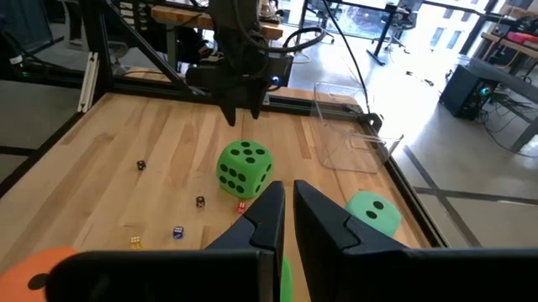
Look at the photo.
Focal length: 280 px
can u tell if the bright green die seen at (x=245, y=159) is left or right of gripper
Left.
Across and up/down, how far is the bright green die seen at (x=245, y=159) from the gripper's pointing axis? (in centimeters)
4.8 cm to the left; 13.0 cm down.
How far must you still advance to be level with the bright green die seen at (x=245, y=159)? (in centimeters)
34.5 cm.
